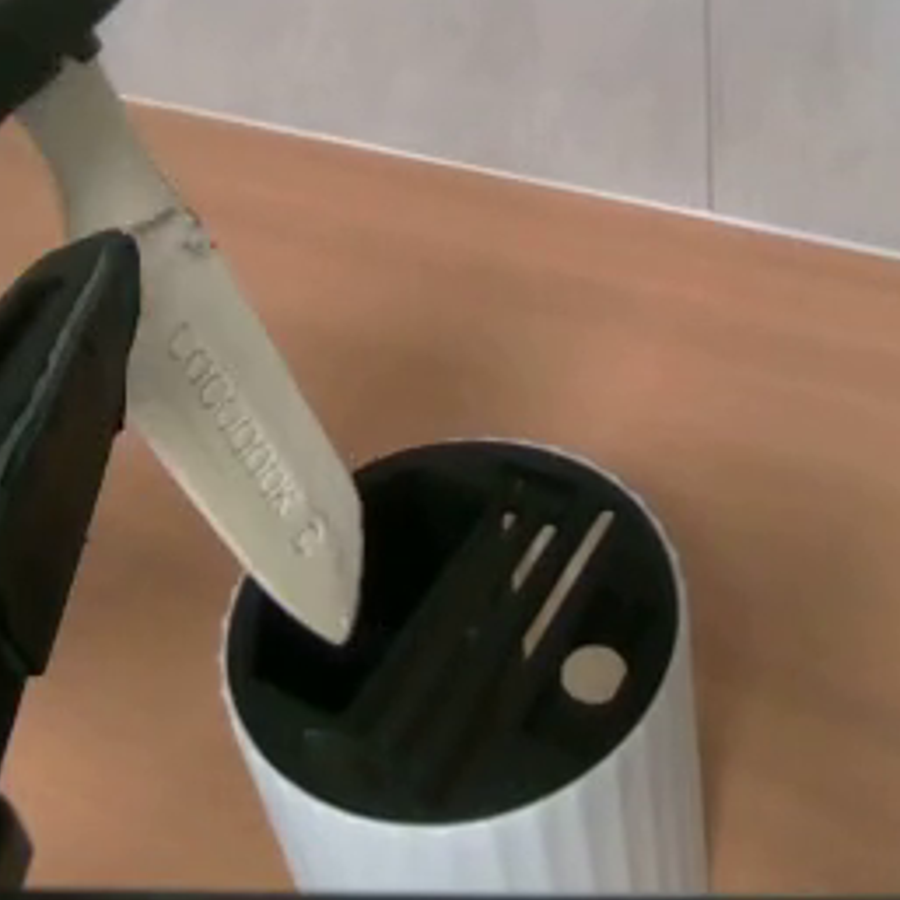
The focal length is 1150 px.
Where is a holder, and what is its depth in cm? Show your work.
Pixel: (492, 747)
Edges: (222, 665), (691, 665)
Size in the image = 691 - 222 = 469 px
True size: about 14.6 cm
Distance from the camera = focal length * true size / size in the image = 1150 * 14.6 / 469 = 35.8 cm
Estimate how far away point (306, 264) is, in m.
0.907
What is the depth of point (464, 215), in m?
0.910
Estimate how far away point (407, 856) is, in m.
0.318
